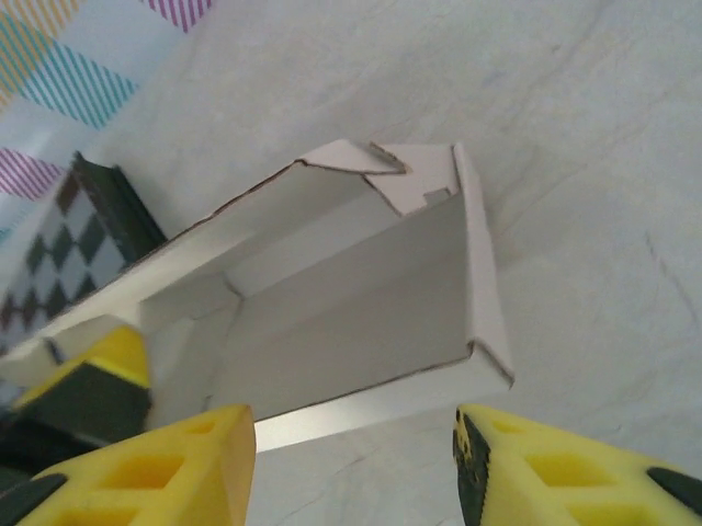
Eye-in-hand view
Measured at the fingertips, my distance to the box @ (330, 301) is 17.4 cm.
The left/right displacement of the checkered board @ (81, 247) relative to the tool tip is 24.9 cm to the left.
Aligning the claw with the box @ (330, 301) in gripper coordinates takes 1.2 cm to the left and 6.6 cm down.
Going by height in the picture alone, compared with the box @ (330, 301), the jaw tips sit lower.
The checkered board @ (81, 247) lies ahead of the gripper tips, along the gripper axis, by 29.6 cm.
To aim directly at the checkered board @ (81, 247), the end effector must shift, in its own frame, down.
